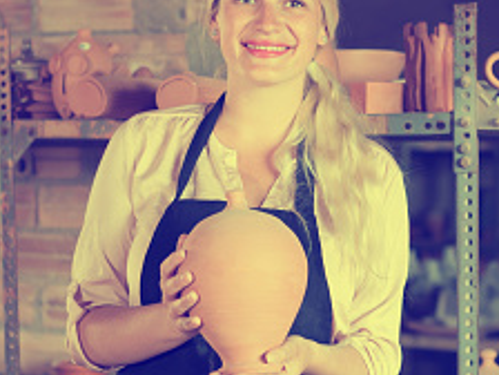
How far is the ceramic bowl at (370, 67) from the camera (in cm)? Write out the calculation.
Opposite edges: (338, 66), (404, 66)
Physical span ≈ 13.9 cm
Span in pixels = 404 - 338 = 66 px
Focal length ≈ 1380 px
Depth = focal length * physical span / span in pixels = 1380 * 13.9 / 66 = 290.6 cm
